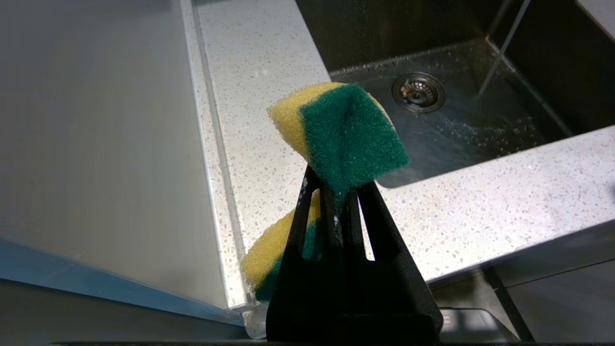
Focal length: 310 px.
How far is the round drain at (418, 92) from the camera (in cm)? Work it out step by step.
Physical span: about 11.3 cm
Edges: (392, 92), (444, 92)
Apparent span = 444 - 392 = 52 px
Depth = focal length * physical span / apparent span = 310 * 11.3 / 52 = 67.4 cm
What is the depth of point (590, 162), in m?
0.34
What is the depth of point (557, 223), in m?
0.31
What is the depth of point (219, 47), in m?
0.42
